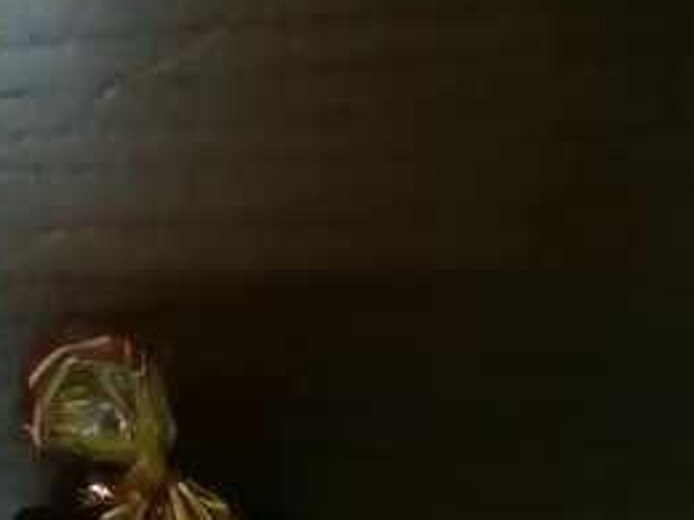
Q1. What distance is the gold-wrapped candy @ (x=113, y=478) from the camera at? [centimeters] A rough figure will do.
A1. 8 centimeters.

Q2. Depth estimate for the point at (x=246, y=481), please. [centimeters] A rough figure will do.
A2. 10 centimeters.

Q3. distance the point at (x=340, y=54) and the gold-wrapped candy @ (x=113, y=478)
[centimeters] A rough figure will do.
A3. 5 centimeters.

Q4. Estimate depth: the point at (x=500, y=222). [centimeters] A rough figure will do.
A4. 9 centimeters.

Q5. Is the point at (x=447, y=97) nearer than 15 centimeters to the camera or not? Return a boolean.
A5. True

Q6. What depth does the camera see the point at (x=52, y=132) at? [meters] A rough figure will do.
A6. 0.08 meters.

